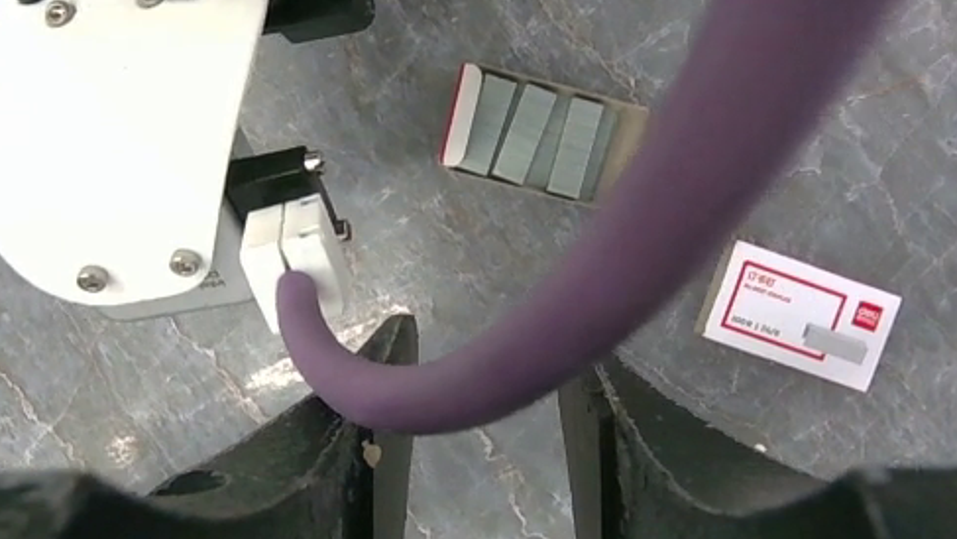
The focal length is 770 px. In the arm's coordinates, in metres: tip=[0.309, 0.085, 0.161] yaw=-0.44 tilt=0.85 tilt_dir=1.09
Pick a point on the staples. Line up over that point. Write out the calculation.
Staples: at (541, 136)
Spot straight below the gripper: (472, 276)
Offset right in the image ≈ 0.026 m
Offset up in the image ≈ 0.052 m
Image right, in the arm's axes = (cos(yaw), sin(yaw)) = (cos(-0.44), sin(-0.44)) = (0.905, -0.426)
Image up, in the arm's axes = (-sin(yaw), cos(yaw)) = (0.426, 0.905)
Move = offset right * image right + offset up * image up = 0.026 * (0.905, -0.426) + 0.052 * (0.426, 0.905) = (0.046, 0.036) m
Goal = tip + move = (0.309, 0.085) + (0.046, 0.036) = (0.355, 0.121) m
Distance to move = sqrt(0.046^2 + 0.036^2) = 0.058 m
Lined up before the move (within 0.02 m)? 0.058 >= 0.02, so no
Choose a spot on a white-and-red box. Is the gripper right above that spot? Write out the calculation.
White-and-red box: at (804, 315)
Spot straight below the gripper: (472, 276)
Offset right in the image ≈ 0.124 m
Offset up in the image ≈ -0.015 m
Image right, in the arm's axes = (cos(yaw), sin(yaw)) = (cos(-0.44), sin(-0.44)) = (0.905, -0.426)
Image up, in the arm's axes = (-sin(yaw), cos(yaw)) = (0.426, 0.905)
Move = offset right * image right + offset up * image up = 0.124 * (0.905, -0.426) + (-0.015) * (0.426, 0.905) = (0.106, -0.066) m
Goal = tip + move = (0.309, 0.085) + (0.106, -0.066) = (0.415, 0.019) m
Distance to move = sqrt(0.106^2 + (-0.066)^2) = 0.125 m
Lined up (within 0.02 m)? 0.125 >= 0.02, so no
